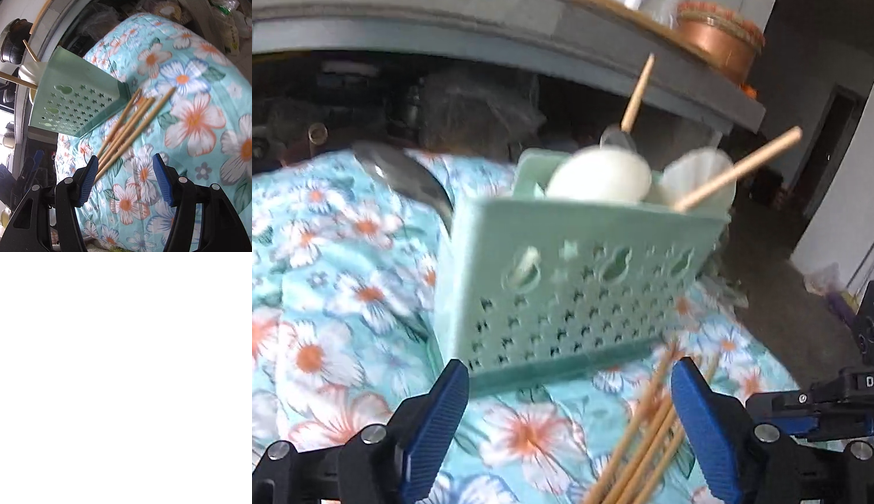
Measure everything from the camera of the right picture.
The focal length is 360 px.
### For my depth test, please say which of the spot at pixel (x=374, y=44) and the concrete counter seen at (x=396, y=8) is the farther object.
the spot at pixel (x=374, y=44)

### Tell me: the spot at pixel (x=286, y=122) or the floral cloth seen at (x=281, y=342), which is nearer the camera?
the floral cloth seen at (x=281, y=342)

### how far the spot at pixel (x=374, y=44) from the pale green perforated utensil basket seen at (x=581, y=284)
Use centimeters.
37.7 cm

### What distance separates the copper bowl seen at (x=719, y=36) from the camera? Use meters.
0.578 m

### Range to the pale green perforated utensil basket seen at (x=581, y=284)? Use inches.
7.7 in

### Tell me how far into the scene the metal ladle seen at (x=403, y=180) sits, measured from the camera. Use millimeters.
167 mm

